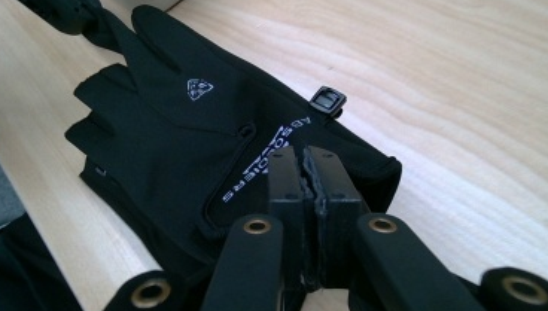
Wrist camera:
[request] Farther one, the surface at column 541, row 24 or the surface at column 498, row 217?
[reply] the surface at column 541, row 24
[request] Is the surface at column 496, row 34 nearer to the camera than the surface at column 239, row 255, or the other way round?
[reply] the surface at column 239, row 255
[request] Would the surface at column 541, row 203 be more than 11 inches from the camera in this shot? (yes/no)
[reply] no
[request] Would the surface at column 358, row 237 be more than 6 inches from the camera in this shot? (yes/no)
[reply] no
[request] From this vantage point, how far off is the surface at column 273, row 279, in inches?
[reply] 2.2 inches
